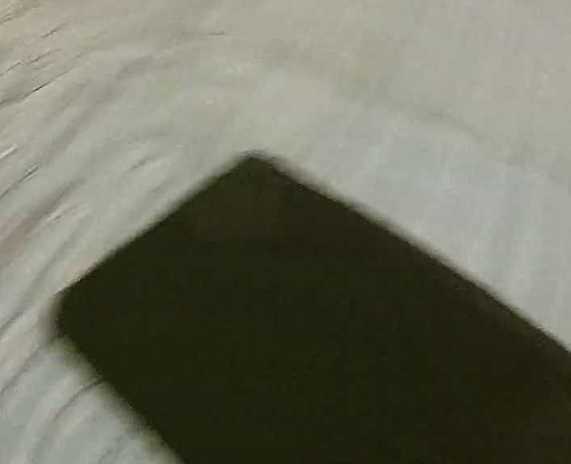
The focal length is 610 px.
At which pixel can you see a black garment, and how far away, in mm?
[321, 317], 225 mm

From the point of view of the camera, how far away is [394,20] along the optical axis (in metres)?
0.407

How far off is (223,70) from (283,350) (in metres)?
0.197

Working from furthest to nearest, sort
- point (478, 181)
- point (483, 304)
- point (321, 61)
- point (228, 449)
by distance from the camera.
point (321, 61) → point (478, 181) → point (483, 304) → point (228, 449)

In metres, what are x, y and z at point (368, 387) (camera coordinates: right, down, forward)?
(0.029, 0.054, 0.204)

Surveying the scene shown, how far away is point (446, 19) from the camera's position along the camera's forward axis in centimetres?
41.8

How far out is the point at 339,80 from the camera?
13.57 inches

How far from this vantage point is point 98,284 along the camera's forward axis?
0.772 feet

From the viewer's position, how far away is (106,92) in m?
0.333

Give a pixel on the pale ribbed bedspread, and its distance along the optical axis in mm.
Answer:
[564, 98], 356 mm

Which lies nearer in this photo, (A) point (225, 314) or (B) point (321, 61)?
(A) point (225, 314)

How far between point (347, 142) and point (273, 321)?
0.120 metres

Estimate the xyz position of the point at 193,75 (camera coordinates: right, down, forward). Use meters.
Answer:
(-0.056, -0.092, 0.345)

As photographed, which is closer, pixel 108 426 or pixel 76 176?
pixel 108 426

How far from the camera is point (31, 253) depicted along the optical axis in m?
0.249

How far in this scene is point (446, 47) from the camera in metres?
0.386

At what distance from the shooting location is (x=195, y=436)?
0.189 meters

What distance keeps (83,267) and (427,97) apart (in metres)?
0.211

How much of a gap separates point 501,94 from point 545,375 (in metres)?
0.202
